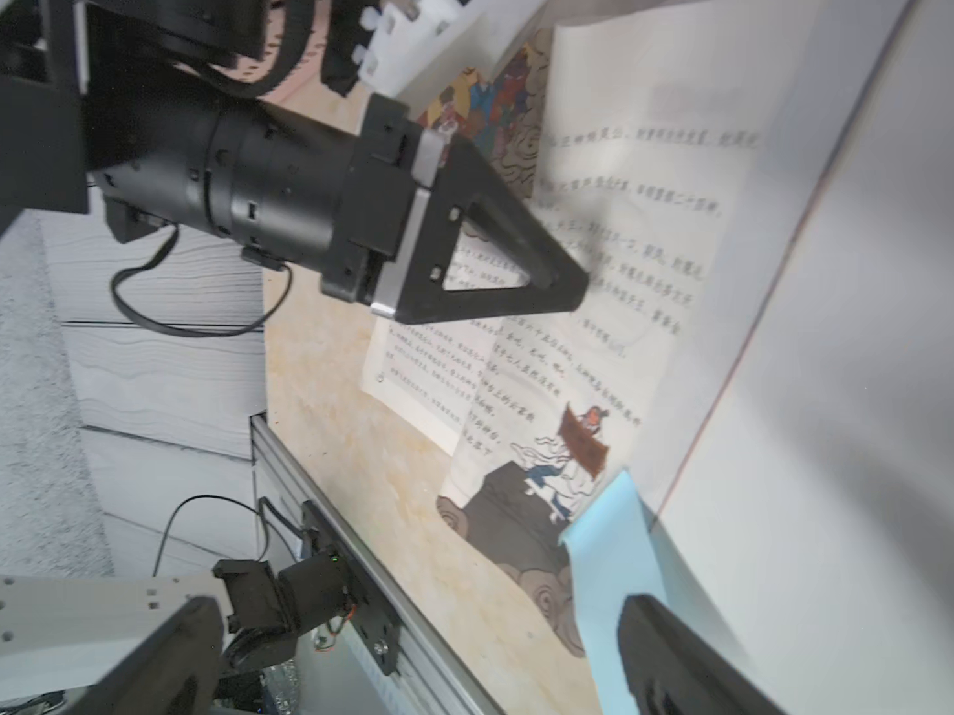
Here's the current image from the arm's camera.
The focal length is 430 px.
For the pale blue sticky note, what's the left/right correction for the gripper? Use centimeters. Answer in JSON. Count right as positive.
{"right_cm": 8.7}
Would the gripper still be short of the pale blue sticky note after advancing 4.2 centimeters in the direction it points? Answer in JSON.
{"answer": true}
